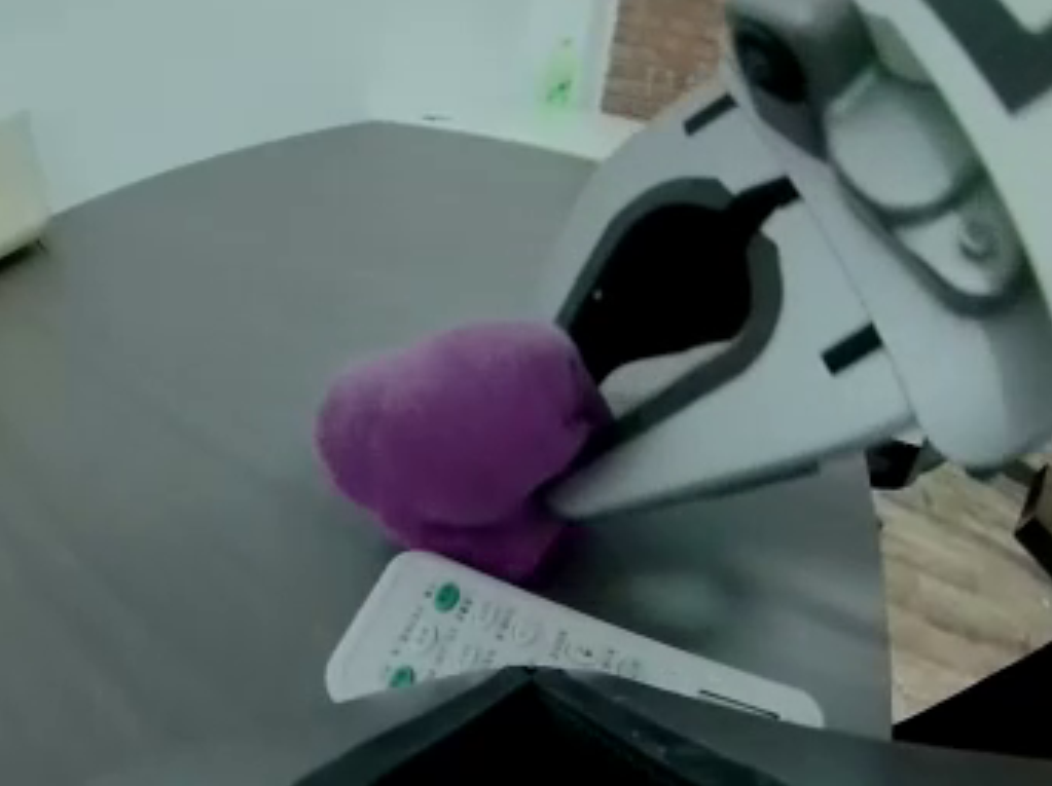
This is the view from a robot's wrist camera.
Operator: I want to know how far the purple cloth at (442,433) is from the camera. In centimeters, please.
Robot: The camera is 11.5 centimeters from the purple cloth at (442,433).
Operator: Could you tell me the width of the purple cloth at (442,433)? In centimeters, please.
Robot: Close to 6.6 centimeters.
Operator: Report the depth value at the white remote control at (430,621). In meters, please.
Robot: The depth is 0.112 meters.
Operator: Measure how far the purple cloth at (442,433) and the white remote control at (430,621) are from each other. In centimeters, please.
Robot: About 4.8 centimeters.
